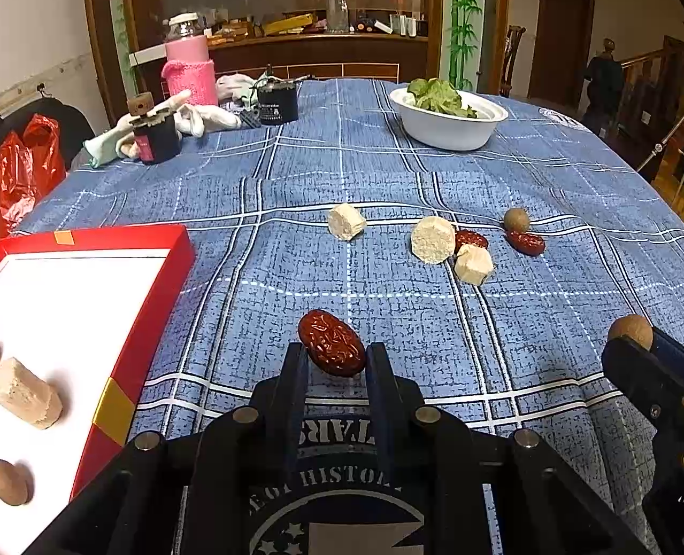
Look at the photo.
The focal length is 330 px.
Relative to the camera, pixel [404, 336] sits at a depth of 0.179 m.
Looking through the camera, pixel [278, 434] is about 0.077 m away.
Pixel [404, 336] lies at a distance from pixel [178, 54] of about 0.494 m.
Seen from the camera, pixel [79, 307] lies further off than pixel [364, 430] by about 0.041 m.
